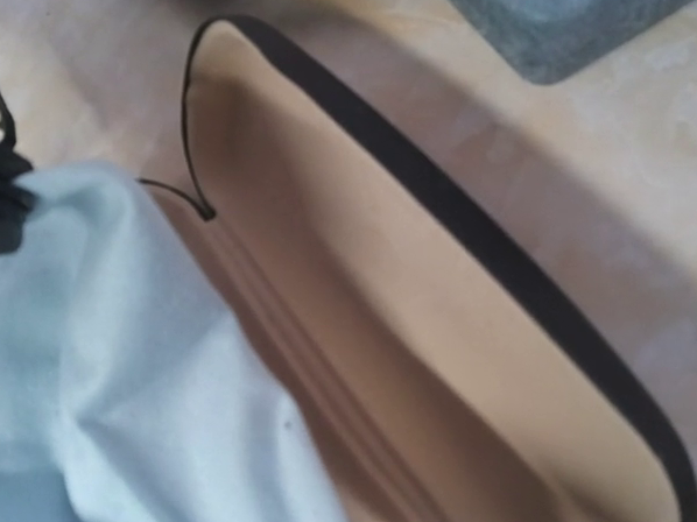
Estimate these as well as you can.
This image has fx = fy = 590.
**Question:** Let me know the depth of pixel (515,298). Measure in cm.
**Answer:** 9.3

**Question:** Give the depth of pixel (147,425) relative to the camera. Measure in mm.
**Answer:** 106

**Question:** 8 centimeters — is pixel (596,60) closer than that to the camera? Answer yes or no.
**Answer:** No.

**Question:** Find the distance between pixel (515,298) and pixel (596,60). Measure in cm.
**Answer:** 9.7

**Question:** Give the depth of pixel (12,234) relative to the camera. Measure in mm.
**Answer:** 93

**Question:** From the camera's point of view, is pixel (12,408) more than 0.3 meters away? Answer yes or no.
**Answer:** No.

